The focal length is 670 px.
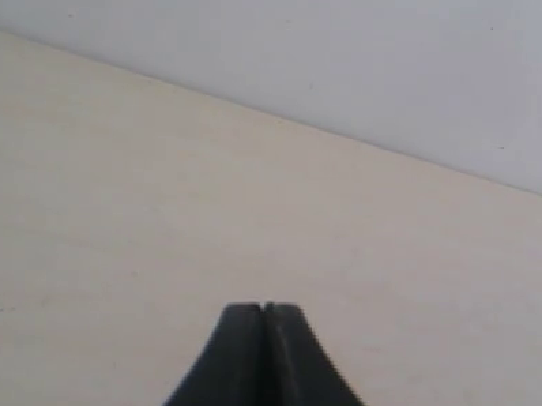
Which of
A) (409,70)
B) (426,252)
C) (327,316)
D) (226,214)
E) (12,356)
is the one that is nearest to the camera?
(12,356)

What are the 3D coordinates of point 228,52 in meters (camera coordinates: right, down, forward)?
(-0.043, -0.152, 0.671)

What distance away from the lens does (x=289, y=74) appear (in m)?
0.695

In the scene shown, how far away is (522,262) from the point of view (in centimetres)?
65.7

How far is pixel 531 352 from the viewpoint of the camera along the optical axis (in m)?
0.531

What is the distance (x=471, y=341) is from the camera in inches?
20.12

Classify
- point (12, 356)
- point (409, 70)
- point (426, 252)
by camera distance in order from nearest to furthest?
1. point (12, 356)
2. point (426, 252)
3. point (409, 70)

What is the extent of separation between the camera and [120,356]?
1.209 feet

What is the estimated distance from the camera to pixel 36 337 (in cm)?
35.8

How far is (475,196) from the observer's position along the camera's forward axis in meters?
0.747

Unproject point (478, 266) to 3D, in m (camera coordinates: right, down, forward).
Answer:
(0.188, 0.057, 0.614)

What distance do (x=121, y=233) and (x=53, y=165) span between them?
0.082m

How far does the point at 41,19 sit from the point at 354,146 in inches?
13.56

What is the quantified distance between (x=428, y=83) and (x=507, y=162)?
6.24 inches

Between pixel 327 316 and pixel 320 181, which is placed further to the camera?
pixel 320 181

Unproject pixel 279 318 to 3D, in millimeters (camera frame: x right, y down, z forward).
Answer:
(1, 19, 110)

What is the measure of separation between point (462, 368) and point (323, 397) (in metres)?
0.423

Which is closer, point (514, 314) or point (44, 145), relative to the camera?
point (44, 145)

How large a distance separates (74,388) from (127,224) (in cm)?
14.6

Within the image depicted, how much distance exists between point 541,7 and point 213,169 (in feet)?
1.261

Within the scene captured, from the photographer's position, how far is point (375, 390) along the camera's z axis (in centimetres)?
42.4

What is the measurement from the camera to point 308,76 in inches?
27.55

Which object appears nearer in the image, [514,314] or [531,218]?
[514,314]
